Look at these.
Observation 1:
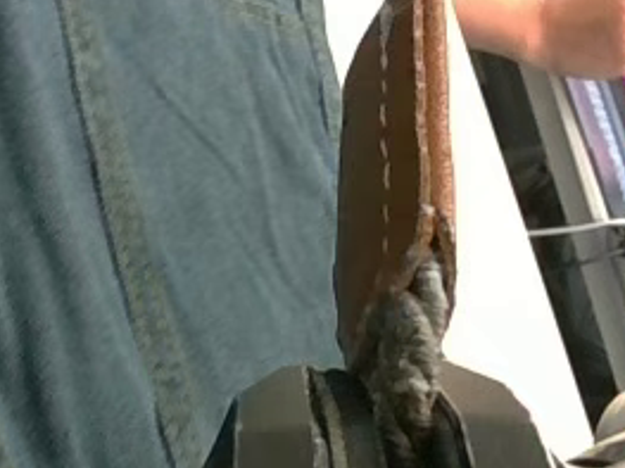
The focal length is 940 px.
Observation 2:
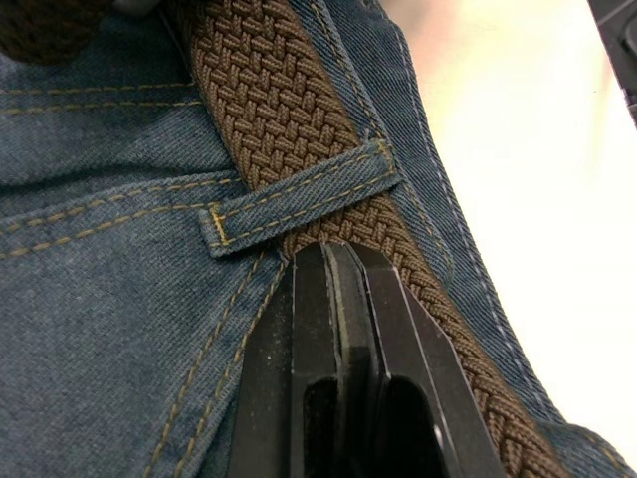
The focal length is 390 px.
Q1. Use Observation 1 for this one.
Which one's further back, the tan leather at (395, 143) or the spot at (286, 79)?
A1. spot at (286, 79)

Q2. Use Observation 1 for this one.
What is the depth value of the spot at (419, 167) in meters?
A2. 0.082

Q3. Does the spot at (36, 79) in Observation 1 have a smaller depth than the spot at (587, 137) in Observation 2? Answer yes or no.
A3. no

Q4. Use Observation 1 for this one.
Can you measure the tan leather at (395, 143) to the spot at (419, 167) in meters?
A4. 0.006

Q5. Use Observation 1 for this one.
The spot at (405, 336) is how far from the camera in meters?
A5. 0.077

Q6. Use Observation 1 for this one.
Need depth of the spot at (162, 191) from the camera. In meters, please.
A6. 0.266

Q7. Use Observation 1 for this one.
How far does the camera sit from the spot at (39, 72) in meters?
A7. 0.233

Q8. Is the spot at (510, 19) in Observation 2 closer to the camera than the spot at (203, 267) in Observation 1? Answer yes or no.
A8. yes

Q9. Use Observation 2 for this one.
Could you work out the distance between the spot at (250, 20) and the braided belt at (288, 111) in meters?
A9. 0.023

